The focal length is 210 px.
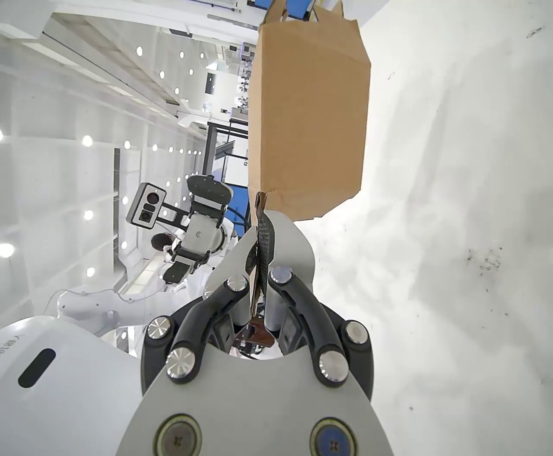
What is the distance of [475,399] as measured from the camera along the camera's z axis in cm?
12.2

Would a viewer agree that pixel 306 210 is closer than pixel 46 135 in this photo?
Yes

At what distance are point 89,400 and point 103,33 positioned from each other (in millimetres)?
4797

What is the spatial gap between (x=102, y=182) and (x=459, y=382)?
16.923 ft

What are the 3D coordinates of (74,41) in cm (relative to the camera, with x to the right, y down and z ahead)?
(-277.3, -288.1, 276.9)

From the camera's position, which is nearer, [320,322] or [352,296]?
[320,322]

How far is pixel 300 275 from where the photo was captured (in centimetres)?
9.3

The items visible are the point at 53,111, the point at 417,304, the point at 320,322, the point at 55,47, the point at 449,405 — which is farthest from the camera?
the point at 53,111

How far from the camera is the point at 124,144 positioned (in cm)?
439.7

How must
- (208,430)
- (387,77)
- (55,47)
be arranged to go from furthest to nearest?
(55,47), (387,77), (208,430)

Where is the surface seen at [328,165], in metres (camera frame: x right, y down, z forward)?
(0.042, -0.042, 0.129)

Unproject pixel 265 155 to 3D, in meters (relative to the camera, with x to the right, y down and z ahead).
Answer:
(0.001, -0.043, 0.118)

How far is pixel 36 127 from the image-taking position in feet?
8.757

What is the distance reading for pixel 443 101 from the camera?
0.576ft

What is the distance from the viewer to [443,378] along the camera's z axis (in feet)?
0.485

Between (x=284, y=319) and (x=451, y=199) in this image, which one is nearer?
(x=284, y=319)

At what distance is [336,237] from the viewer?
1.161ft

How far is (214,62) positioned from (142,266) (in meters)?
5.935

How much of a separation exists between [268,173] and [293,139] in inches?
0.98

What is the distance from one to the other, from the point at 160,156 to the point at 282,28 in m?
6.451

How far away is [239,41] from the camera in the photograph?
3616 millimetres

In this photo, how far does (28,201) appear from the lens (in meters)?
2.744

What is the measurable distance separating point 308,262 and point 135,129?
589.6cm
